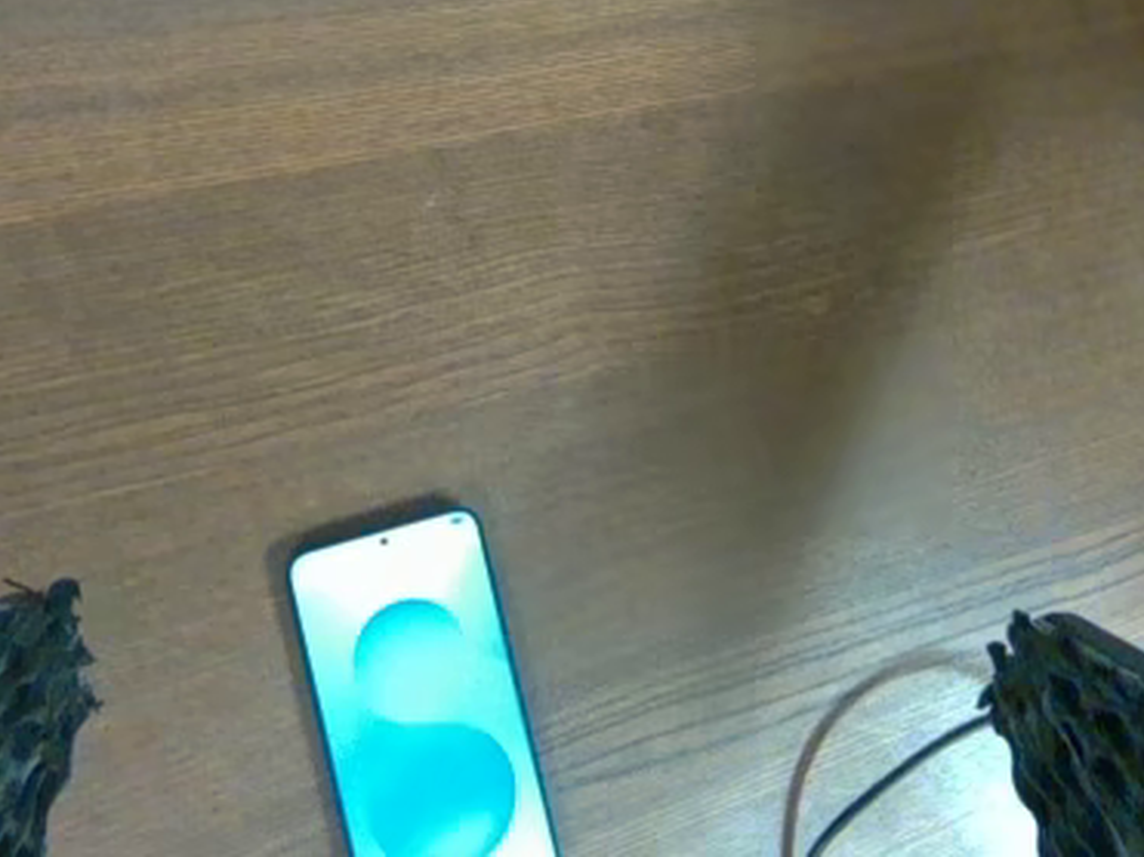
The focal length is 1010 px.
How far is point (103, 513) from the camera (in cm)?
35.9
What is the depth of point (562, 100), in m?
0.44
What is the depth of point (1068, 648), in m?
0.09
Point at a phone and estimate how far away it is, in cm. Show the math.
Pixel: (430, 753)
Edges: (323, 724), (515, 679)
Span in pixels = √((515 − 323)² + (724 − 679)²) = 197 px
Actual span ≈ 7.3 cm
Depth = focal length × actual span / span in pixels = 1010 × 7.3 / 197 = 37.4 cm
